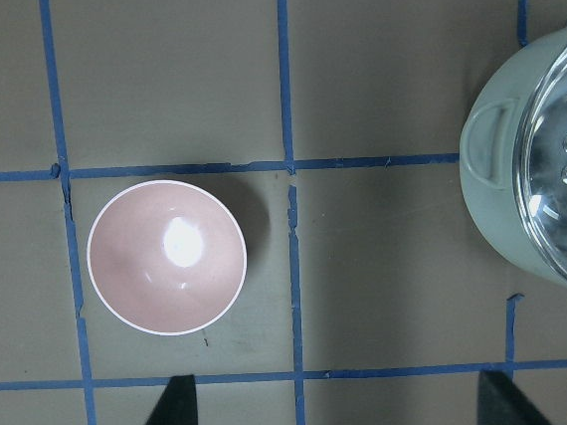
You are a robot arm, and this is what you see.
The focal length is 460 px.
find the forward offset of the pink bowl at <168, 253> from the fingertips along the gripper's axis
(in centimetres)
33cm
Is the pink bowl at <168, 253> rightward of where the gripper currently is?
no
